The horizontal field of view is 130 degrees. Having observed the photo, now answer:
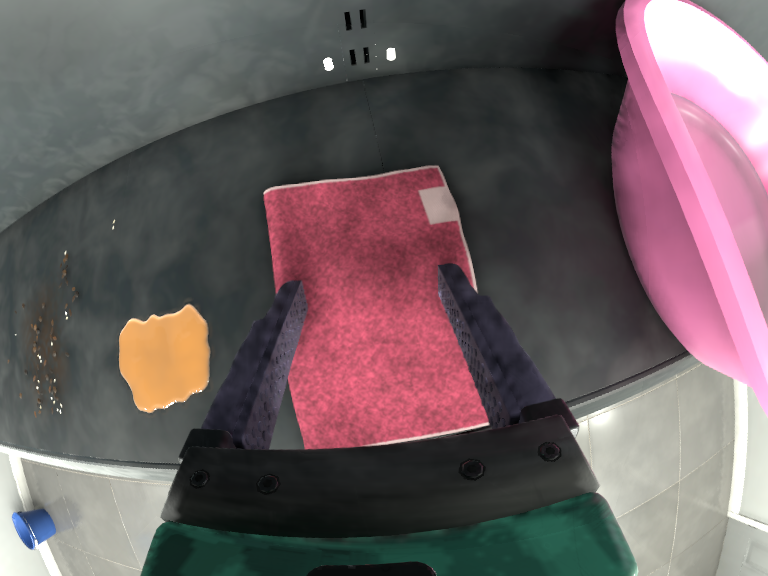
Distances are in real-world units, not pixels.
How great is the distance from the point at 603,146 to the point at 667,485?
1.960 metres

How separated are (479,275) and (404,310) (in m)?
0.049

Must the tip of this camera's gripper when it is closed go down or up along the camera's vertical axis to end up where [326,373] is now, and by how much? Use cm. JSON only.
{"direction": "down", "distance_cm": 4.6}

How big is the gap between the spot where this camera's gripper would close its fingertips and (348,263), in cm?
2.9

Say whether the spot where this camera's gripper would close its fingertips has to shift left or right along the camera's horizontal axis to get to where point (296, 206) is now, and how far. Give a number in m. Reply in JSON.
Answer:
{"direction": "left", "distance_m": 0.046}

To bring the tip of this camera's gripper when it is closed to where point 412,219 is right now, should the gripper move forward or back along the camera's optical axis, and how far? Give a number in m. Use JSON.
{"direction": "forward", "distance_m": 0.026}

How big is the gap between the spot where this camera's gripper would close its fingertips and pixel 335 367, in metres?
0.049

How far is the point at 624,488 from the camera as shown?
44.28 inches

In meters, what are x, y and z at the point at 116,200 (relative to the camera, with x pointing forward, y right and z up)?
(0.210, -0.220, 0.072)

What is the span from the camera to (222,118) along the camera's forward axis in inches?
8.61

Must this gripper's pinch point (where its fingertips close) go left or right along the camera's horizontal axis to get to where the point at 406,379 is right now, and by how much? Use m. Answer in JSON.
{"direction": "right", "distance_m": 0.019}

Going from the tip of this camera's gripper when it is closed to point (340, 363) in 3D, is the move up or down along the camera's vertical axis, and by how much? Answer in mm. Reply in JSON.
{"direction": "down", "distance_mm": 41}

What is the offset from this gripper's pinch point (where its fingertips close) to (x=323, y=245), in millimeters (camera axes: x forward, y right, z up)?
(25, -29, 24)

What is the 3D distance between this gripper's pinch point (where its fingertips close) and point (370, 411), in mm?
68

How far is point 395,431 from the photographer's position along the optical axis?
172mm

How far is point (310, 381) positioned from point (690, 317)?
0.212m

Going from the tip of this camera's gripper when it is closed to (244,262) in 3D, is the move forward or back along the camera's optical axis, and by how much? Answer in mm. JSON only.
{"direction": "forward", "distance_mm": 28}

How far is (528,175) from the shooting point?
20.3cm

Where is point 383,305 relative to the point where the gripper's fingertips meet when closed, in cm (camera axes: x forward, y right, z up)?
(1.7, 0.6, -1.0)

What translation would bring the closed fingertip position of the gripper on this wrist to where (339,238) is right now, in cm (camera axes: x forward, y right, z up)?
(2.5, -1.9, 2.8)
